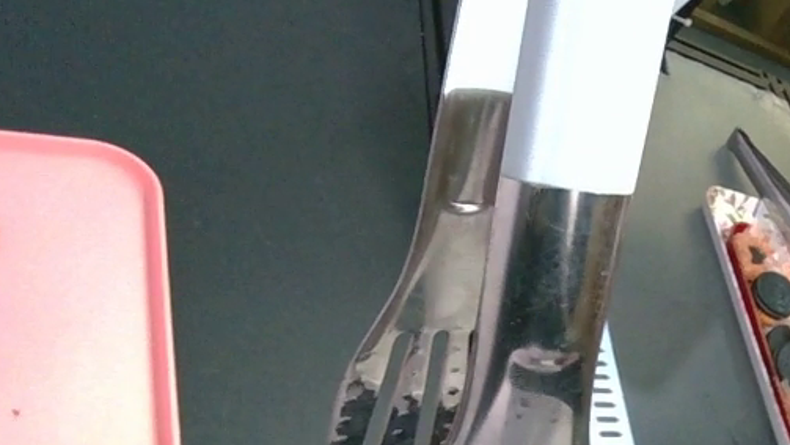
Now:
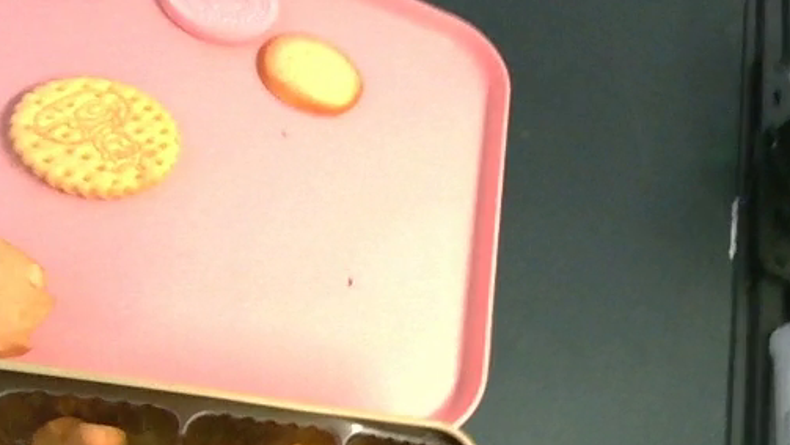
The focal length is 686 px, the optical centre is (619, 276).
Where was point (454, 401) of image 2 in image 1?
out of view
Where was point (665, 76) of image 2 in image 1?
[341, 128]
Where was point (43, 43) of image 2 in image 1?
out of view
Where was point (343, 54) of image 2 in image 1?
out of view
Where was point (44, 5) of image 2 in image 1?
out of view
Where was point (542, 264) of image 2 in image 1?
[233, 336]
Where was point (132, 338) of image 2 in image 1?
out of view
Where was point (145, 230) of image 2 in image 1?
out of view
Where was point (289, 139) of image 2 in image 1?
out of view
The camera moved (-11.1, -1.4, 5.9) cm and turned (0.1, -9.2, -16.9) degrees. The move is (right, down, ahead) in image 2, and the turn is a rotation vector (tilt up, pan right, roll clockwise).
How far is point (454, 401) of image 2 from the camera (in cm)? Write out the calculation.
Match in image 1: out of view, so can't triangulate
Depth ≈ 28.3 cm
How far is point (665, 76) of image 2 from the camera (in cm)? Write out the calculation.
Match in image 1: (341, 128)
Lens distortion: small
Without the rotation = (341, 128) rotated by (-0.1, 9.2, 16.9) degrees = (512, 80)
Disparity in x = 512 − 665 = -153 px
Pixels from centre = 512 − 619 = -107 px
Depth = (focal length × move right − pixels from centre × move ahead) / disparity = (686 × (-11.1) − (-107) × 5.9) / (-153) = (-7614.6 − (-631.3)) / (-153) = -6983.3 / (-153) = 45.6 cm
